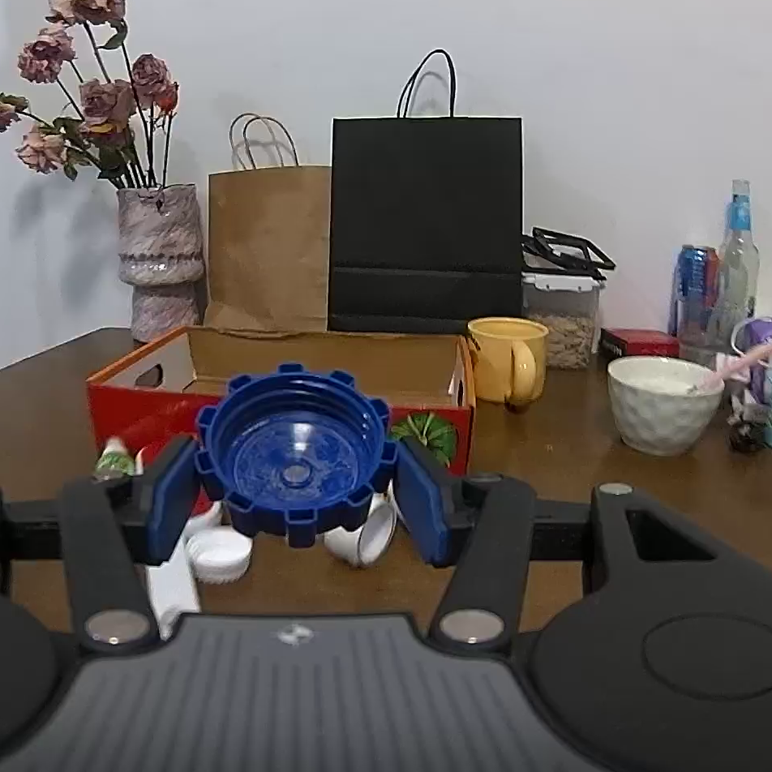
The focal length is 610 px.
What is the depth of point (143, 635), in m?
0.055
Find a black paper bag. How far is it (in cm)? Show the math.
Position in the image: (424, 254)
Edge pixels: (332, 190), (521, 190)
Size in the image = 521 − 332 = 189 px
True size ≈ 25.0 cm
Depth = focal length × true size ÷ size in the image = 610 × 25.0 ÷ 189 = 80.7 cm
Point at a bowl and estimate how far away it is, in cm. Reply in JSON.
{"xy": [658, 418], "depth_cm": 46.3}
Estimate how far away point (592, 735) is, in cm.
3.7
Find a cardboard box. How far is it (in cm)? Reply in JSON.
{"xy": [149, 396], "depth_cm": 49.7}
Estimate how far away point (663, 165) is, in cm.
74.6
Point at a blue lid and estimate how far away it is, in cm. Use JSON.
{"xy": [298, 452], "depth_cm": 14.6}
